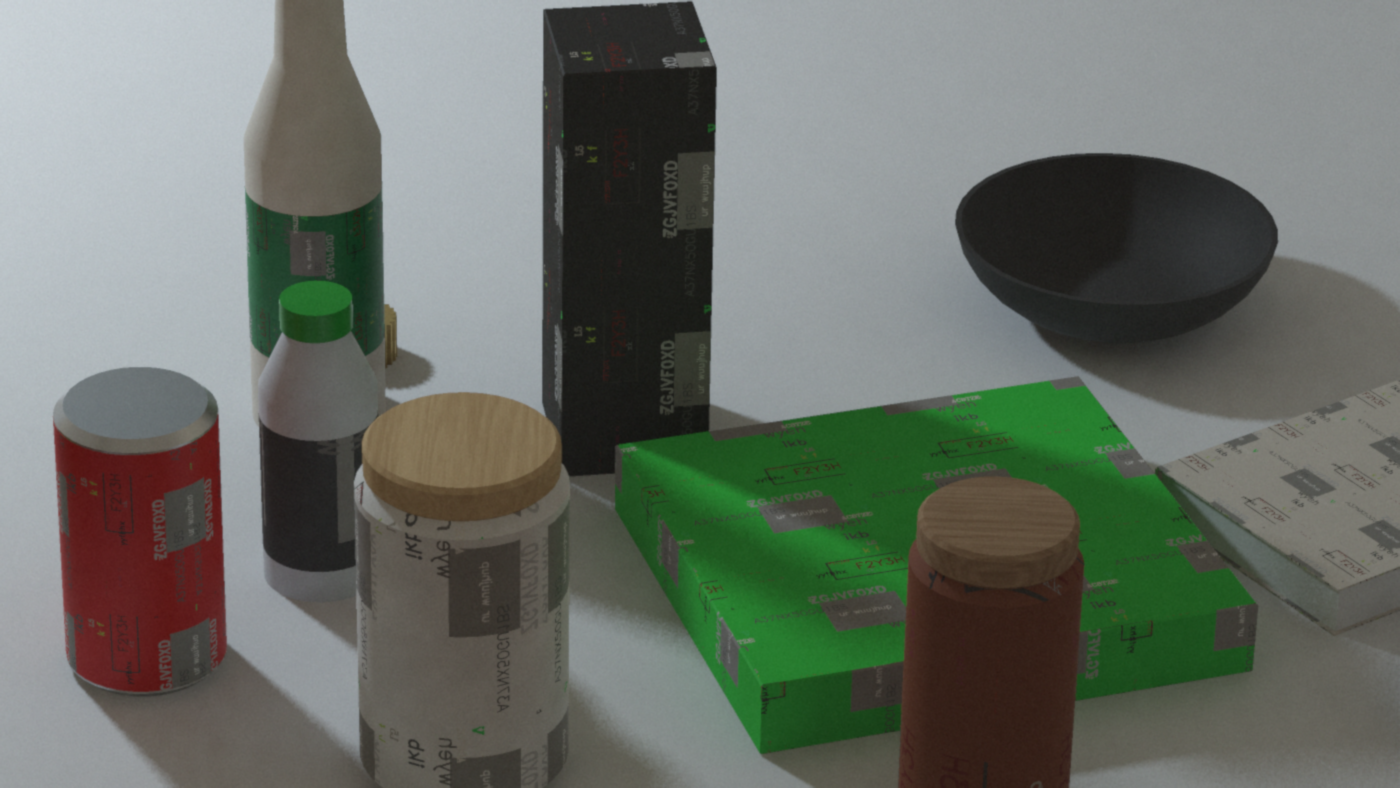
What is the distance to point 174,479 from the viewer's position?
1947 mm

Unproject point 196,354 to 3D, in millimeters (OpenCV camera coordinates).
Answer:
(-231, -18, 2243)

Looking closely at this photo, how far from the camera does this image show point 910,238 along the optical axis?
2.354 m

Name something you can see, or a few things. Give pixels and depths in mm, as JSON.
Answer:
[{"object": "jar", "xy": [991, 638], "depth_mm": 1845}, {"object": "can", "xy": [140, 530], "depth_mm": 1953}]

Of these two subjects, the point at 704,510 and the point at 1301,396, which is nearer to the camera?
the point at 704,510

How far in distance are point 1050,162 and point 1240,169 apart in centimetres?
13.3

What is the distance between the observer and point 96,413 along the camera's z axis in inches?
76.91

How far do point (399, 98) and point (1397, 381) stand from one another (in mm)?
561

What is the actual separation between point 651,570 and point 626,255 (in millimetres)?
136

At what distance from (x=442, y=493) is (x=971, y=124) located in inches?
26.45

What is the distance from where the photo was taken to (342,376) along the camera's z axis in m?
2.018

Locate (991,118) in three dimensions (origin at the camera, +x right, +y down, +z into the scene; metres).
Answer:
(0.147, -0.139, 2.466)

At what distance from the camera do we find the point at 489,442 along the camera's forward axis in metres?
1.885

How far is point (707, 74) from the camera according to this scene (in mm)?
2066

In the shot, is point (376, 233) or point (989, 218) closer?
point (376, 233)

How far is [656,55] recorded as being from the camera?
207.2cm

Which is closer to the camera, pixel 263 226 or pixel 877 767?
pixel 877 767

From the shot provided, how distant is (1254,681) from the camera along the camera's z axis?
2.022 m
